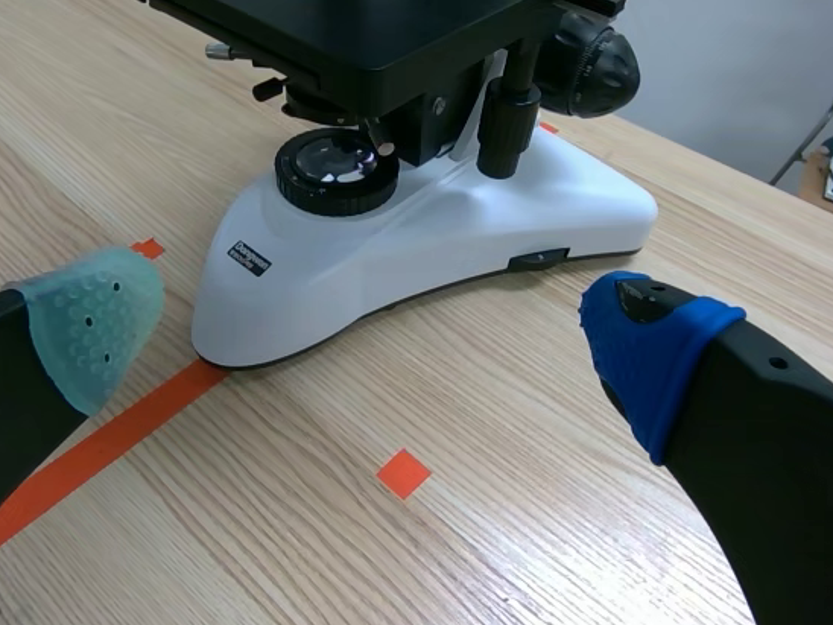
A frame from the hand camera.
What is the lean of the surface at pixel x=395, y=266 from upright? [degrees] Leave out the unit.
2
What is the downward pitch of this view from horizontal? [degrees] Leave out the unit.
49
